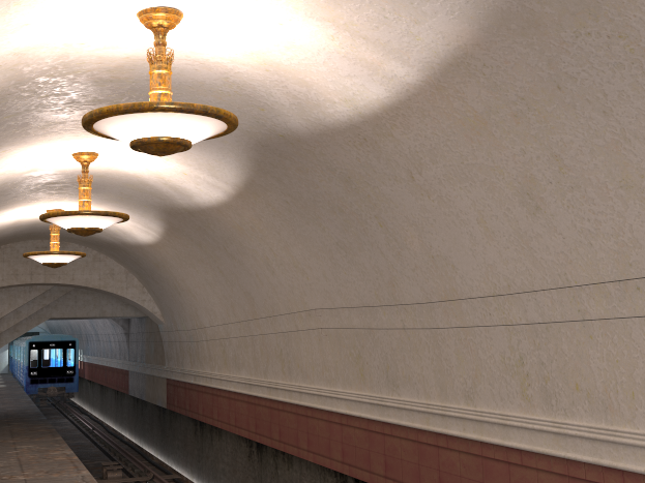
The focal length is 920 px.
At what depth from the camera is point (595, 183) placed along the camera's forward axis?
5573 millimetres

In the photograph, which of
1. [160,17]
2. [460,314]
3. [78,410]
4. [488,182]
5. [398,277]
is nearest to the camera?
[160,17]

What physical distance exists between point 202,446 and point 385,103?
41.4ft

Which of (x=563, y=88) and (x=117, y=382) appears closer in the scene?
(x=563, y=88)

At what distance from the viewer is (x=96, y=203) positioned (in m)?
14.1

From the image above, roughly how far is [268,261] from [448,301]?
164 inches

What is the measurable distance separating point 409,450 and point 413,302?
154 cm

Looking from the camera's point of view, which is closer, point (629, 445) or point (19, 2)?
point (19, 2)

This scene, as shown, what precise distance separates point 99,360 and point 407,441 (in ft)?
83.0

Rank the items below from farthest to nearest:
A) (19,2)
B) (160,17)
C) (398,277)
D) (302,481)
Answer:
(302,481), (398,277), (160,17), (19,2)

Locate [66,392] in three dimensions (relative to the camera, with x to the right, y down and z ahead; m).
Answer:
(-10.61, 6.26, 38.15)

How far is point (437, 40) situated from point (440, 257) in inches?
103

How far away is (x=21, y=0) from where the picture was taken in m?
5.15

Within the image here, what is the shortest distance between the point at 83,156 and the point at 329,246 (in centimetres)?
305

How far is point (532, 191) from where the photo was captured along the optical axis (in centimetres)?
615

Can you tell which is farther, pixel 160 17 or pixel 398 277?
pixel 398 277

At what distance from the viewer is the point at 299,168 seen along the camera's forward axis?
28.5ft

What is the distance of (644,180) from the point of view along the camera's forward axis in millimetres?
5213

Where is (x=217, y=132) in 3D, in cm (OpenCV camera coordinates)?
(-69, -72, 600)

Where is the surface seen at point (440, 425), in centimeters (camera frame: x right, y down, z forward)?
(106, 165, 842)

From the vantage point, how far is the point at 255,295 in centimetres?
1308

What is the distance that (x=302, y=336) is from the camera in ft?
38.6

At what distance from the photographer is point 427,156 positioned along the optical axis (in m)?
6.88
